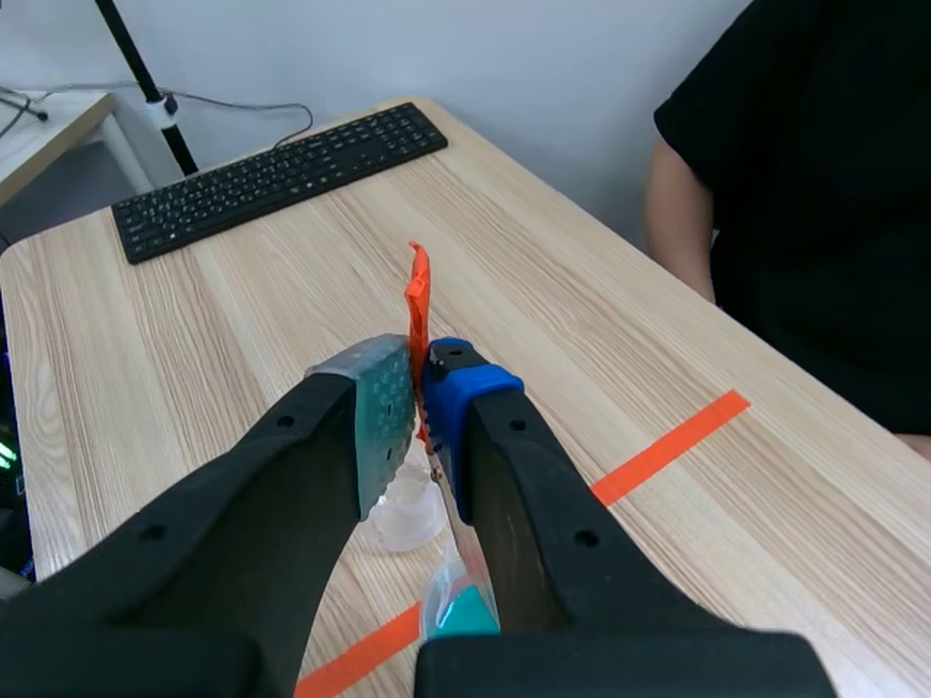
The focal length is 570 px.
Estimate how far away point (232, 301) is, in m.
0.602
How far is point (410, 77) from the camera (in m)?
0.846
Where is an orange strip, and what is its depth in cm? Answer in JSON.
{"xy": [338, 675], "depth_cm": 36.8}
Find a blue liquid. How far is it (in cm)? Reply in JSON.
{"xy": [467, 617], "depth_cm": 35.1}
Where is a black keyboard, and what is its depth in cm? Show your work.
Location: (160, 221)
Opposite edges: (119, 236), (431, 122)
Size in the image = √((431 − 119)² + (236 − 122)²) = 332 px
True size ≈ 41.7 cm
Distance = focal length × true size / size in the image = 570 × 41.7 / 332 = 71.6 cm
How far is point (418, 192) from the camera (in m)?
0.702
